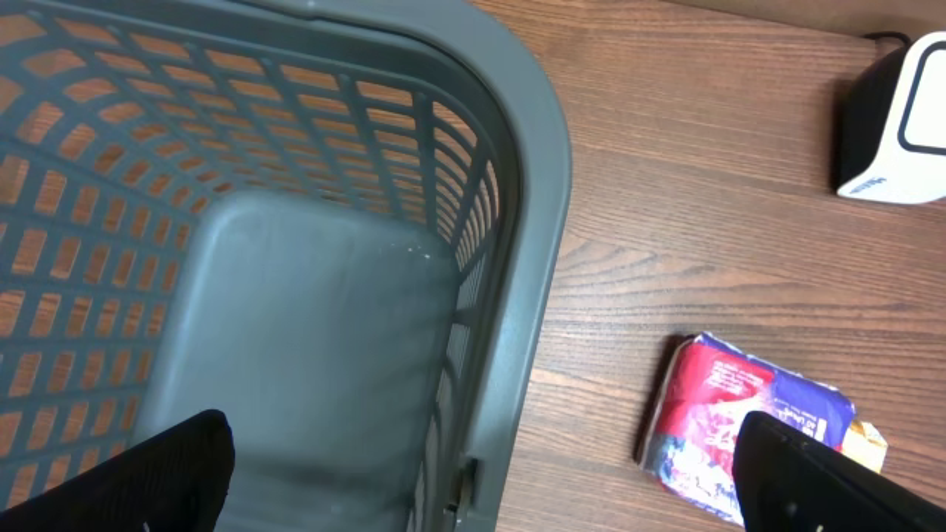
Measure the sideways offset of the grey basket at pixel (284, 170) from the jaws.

left by 14.6 centimetres

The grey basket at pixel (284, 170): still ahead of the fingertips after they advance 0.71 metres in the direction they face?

no

